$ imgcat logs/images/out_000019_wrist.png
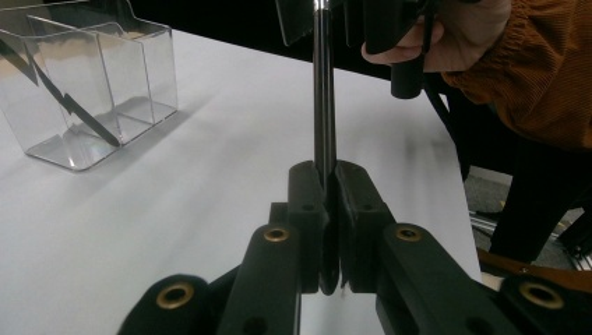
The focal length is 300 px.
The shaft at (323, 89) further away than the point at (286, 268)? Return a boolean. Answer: true
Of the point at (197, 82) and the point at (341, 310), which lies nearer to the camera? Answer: the point at (341, 310)
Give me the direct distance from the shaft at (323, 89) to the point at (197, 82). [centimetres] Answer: 30.2 centimeters
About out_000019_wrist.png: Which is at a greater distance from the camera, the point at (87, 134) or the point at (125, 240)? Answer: the point at (87, 134)
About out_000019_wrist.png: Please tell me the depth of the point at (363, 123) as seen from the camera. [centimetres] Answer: 36.5 centimeters
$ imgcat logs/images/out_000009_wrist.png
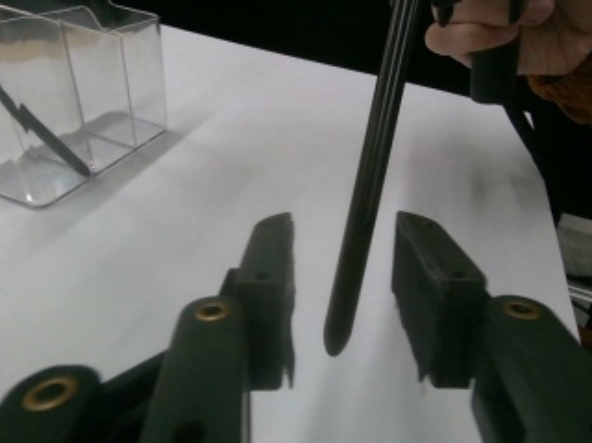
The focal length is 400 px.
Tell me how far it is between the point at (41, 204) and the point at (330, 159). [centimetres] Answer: 19.8 centimeters
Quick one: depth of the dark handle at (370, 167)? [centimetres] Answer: 9.0 centimeters
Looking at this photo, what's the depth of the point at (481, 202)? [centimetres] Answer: 29.8 centimeters
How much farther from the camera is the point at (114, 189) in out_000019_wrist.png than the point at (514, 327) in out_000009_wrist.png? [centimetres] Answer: 15.9 centimeters
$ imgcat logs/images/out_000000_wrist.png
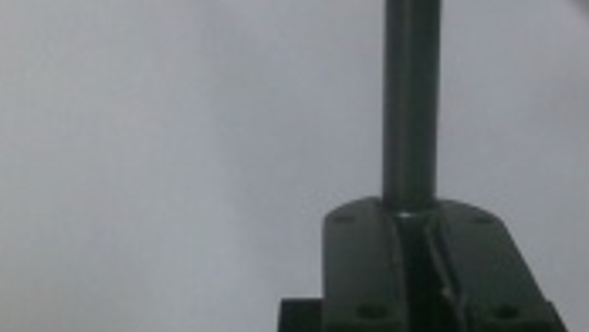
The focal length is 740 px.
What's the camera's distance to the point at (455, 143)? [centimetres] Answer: 18.6 centimeters
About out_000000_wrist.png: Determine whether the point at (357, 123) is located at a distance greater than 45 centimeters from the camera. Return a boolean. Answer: false
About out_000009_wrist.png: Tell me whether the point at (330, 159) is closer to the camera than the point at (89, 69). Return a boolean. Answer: false
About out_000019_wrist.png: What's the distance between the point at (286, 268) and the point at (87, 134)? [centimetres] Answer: 22.8 centimeters
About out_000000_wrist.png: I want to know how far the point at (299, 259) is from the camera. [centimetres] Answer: 17.5 centimeters
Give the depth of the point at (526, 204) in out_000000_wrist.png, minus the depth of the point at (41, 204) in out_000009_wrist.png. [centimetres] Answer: -5.6 centimeters
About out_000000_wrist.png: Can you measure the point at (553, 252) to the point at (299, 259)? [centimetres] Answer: 6.0 centimeters
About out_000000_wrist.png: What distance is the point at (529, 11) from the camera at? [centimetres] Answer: 20.2 centimeters
